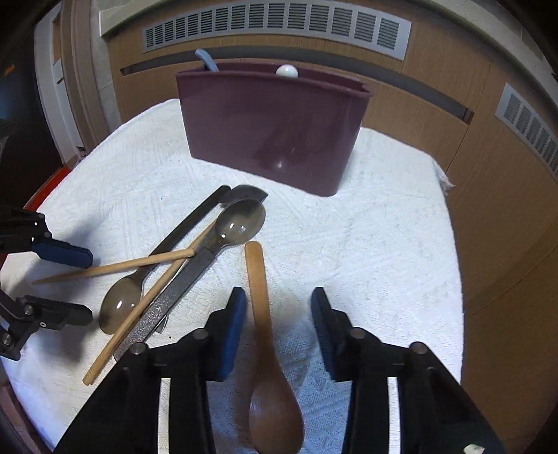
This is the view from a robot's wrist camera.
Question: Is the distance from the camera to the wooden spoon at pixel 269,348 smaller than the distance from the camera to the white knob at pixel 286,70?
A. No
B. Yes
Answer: B

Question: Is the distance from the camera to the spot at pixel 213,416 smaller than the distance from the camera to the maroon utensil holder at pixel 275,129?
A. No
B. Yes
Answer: B

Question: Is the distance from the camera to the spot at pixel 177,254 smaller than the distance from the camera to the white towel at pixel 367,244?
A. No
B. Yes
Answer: B

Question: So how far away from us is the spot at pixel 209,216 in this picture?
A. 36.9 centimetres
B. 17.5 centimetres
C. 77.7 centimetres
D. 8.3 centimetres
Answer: B

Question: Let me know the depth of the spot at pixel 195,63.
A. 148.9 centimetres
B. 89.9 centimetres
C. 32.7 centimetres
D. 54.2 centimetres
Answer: C

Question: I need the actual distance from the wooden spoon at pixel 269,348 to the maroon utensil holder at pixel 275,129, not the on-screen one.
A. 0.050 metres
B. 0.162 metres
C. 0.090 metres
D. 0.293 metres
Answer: B

